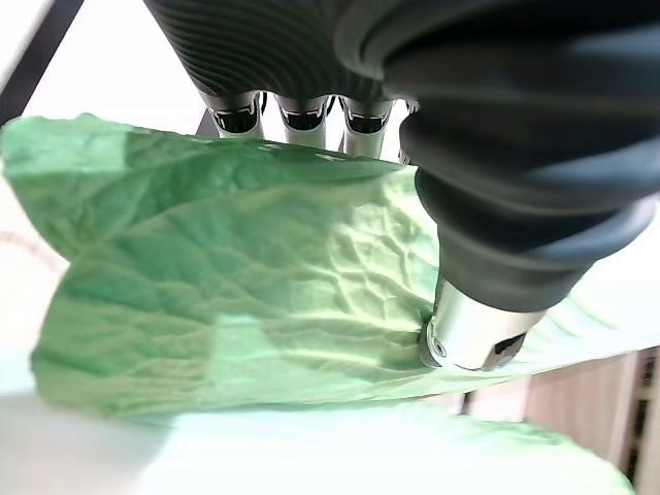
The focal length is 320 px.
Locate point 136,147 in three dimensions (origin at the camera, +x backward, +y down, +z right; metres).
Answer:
(-0.120, -0.044, -0.074)

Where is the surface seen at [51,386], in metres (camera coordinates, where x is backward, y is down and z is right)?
(-0.115, 0.043, -0.102)

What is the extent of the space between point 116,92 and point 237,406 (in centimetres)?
15.7

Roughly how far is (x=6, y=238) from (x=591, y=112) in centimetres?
20.5

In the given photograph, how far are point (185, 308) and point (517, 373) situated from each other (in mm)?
125

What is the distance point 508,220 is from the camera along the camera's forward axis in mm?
57

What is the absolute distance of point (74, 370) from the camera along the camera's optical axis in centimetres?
11.2

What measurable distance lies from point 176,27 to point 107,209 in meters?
0.075

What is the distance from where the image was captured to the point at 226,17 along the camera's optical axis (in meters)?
0.061

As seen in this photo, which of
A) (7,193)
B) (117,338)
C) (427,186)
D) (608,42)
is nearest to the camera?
(608,42)

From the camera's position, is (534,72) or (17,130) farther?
(17,130)

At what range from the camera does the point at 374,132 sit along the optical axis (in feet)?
0.402

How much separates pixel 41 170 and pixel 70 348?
6.2 centimetres

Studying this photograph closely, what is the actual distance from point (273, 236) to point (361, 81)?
0.183 ft

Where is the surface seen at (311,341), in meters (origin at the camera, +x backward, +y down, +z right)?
(-0.112, 0.026, -0.009)

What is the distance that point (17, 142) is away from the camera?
114 millimetres

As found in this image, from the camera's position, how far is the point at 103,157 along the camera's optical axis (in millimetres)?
116

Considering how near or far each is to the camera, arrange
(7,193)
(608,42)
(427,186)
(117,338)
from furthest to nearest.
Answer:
(7,193), (117,338), (427,186), (608,42)

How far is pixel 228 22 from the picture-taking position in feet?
0.205

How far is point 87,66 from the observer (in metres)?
0.151

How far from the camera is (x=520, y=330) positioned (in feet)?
0.253

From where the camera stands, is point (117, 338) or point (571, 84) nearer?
point (571, 84)
